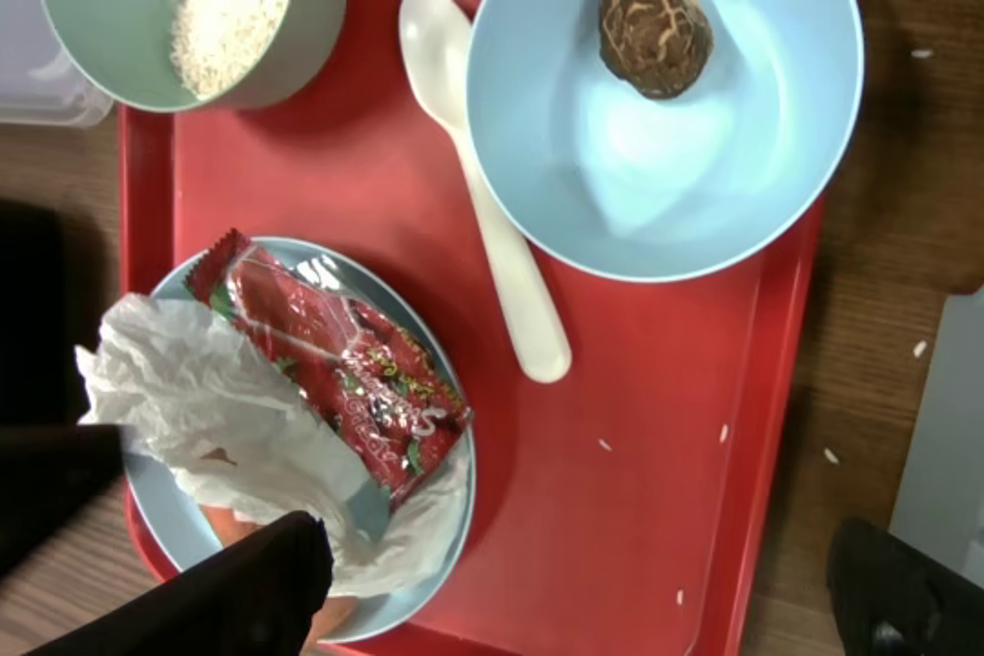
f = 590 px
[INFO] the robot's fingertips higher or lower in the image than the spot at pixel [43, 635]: higher
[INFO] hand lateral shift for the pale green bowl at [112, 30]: left: 19 cm
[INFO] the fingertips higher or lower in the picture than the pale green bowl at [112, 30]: lower
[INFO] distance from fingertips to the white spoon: 21 cm
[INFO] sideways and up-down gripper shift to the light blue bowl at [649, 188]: right: 3 cm, up: 3 cm
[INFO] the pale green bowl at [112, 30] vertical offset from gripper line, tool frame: up: 8 cm
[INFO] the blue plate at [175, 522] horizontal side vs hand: left
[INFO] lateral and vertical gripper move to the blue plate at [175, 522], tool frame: left: 20 cm, down: 14 cm
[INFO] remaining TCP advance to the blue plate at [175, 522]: 15 cm
